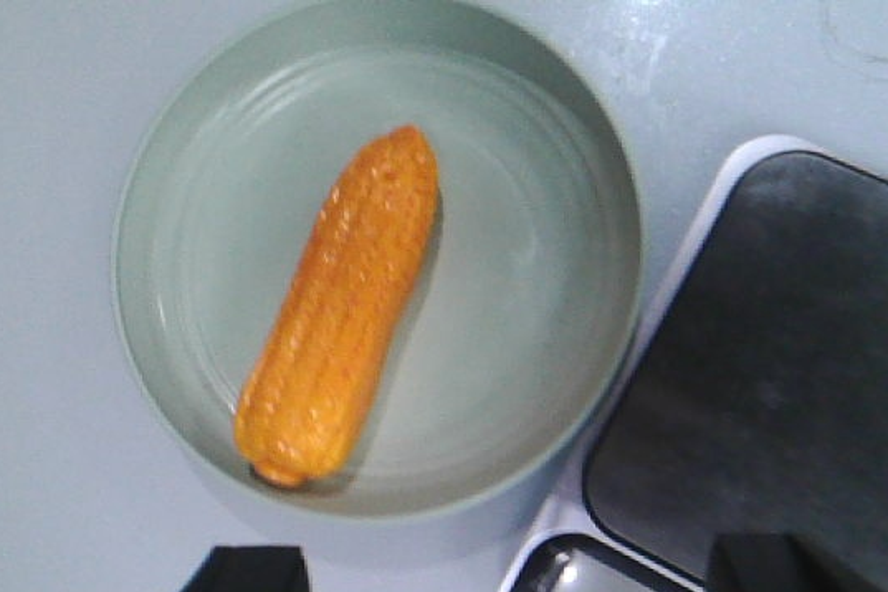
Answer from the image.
distance from the scale located at [824, 364] to the whole corn located at [341, 306]? Roughly is fine. Say it as you would aloud. one hundred fifty-nine millimetres
What's the span of the whole corn along its longest direction? Roughly is fine. Say it as you would aloud. one hundred thirty-four millimetres
Does the whole corn measure wider than 60 millimetres across? no
Can you tell how far the plate is from the camera? Roughly is fine. Say it as you would aloud. three hundred three millimetres
